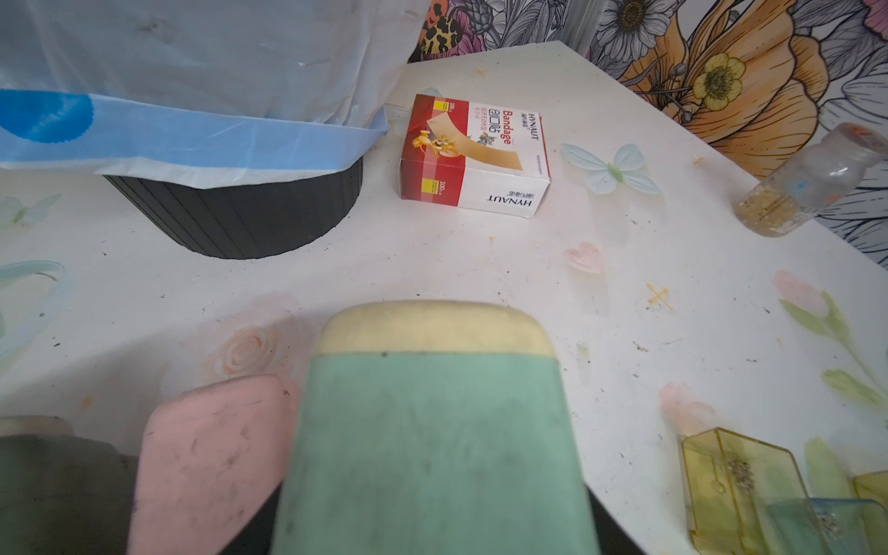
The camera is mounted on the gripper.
[INFO] the bandage box seen at (472,157) distance along gripper axis: 229 mm.
[INFO] tool-frame planar gripper move to the bandage box seen at (472,157): Right 34 mm; up 45 mm.
